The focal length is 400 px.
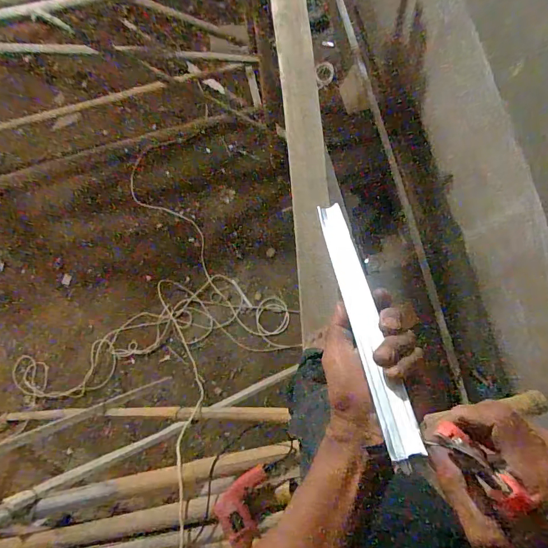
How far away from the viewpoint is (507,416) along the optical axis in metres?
0.234

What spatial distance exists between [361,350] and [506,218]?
0.848 feet

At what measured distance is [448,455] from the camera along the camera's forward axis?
0.840 feet

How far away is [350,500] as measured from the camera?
304mm

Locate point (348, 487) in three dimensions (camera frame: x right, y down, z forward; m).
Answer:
(0.058, 0.165, 0.308)

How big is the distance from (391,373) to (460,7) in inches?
15.77

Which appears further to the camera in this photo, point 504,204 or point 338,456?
point 504,204

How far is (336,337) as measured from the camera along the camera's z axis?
0.367 metres

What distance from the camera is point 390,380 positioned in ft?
1.001

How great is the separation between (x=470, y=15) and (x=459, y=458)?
1.439 feet

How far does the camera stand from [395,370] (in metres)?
0.304

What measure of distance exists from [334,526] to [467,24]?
503 millimetres

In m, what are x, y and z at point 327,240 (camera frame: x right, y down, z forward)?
(0.058, -0.037, 0.432)

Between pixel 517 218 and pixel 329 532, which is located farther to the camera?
pixel 517 218

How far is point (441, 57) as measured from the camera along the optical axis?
0.463m

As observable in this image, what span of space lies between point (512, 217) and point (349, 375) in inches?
10.83

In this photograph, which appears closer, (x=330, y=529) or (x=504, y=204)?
(x=330, y=529)

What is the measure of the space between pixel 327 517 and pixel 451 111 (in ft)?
1.471

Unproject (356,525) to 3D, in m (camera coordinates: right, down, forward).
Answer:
(0.062, 0.189, 0.299)

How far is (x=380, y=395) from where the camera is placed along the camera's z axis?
1.007 feet

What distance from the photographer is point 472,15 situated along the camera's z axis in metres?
0.424
